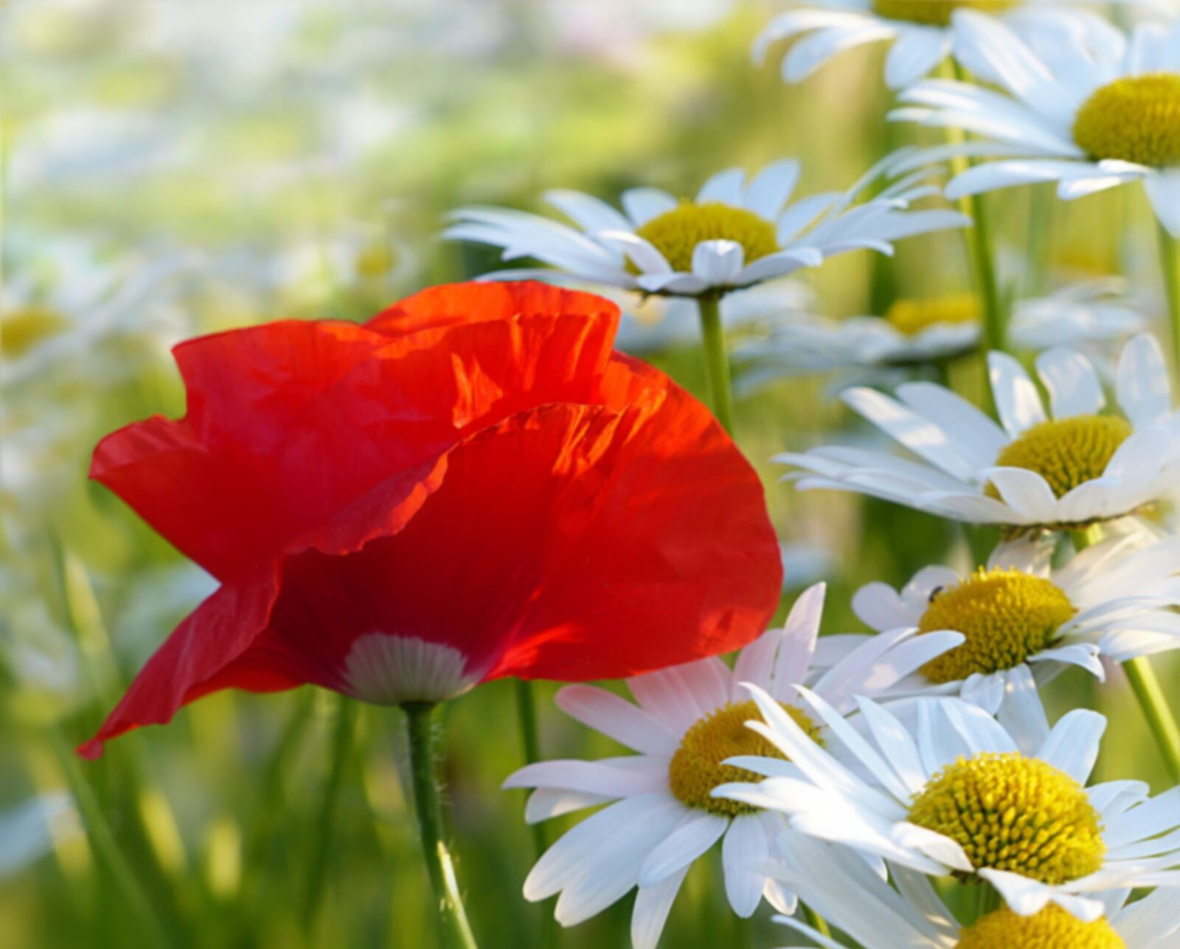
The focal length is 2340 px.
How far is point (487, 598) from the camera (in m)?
0.212
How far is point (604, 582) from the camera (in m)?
0.218
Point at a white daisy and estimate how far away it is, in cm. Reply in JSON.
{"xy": [706, 230], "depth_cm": 27.9}
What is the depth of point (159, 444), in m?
0.213
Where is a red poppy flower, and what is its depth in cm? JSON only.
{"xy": [442, 505], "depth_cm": 20.8}
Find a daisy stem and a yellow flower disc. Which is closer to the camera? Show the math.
Daisy stem: at (982, 253), depth ≈ 28.7 cm
Yellow flower disc: at (1014, 816), depth ≈ 18.9 cm
Compare the depths: 18.9 < 28.7
Closer to the camera: yellow flower disc
